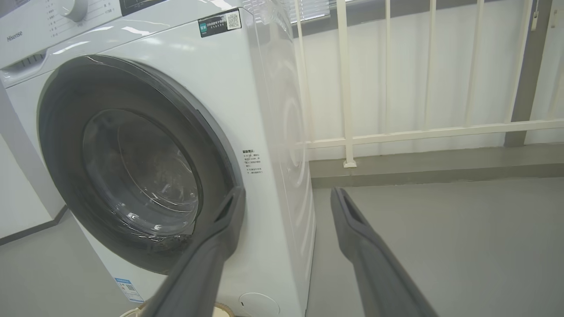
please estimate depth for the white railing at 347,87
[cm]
105 cm.
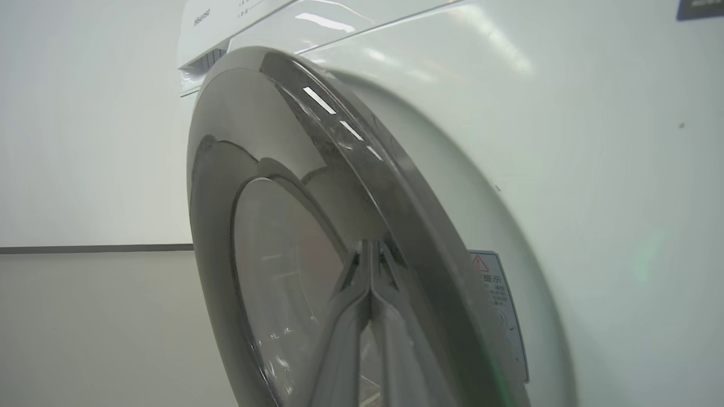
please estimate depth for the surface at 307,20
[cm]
21 cm.
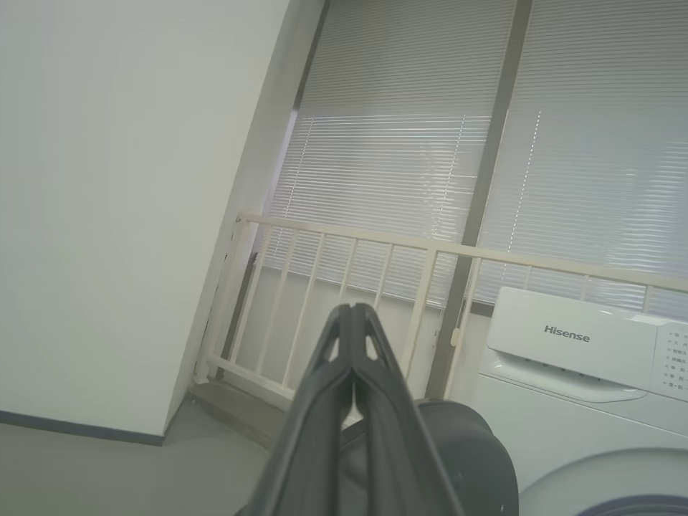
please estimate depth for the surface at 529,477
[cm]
41 cm.
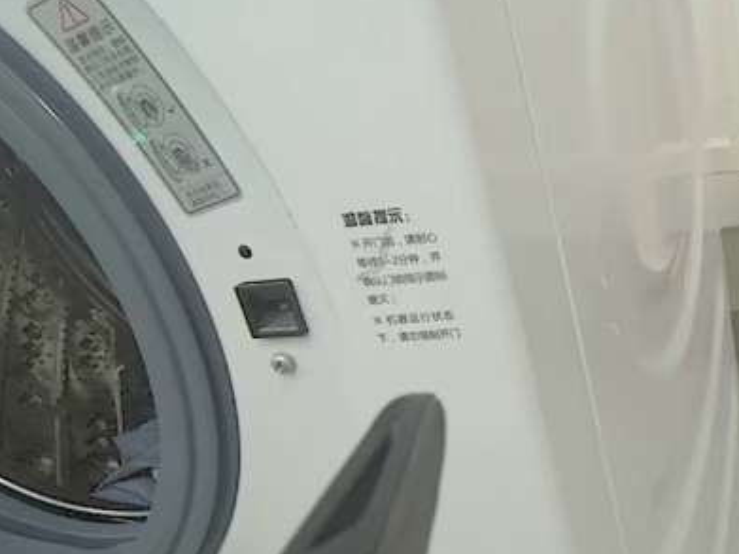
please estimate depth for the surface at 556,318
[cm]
31 cm.
